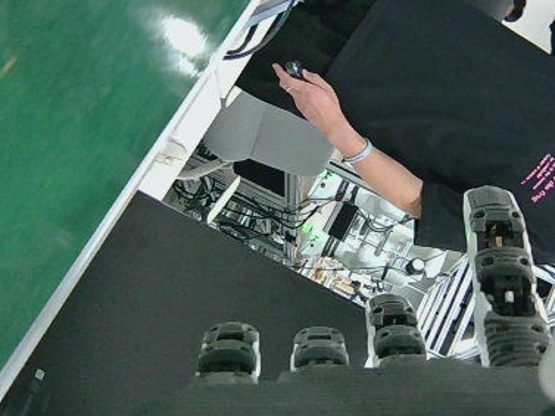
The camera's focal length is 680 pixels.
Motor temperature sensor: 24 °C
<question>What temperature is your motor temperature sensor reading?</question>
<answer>My motor temperature sensor is reading 24 °C.</answer>
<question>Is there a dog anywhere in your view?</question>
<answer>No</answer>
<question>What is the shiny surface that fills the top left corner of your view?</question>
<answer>A green floor</answer>
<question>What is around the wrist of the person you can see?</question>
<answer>A light-coloured band is around the person's wrist.</answer>
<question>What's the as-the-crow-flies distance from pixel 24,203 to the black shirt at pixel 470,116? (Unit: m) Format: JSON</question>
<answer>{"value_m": 1.016}</answer>
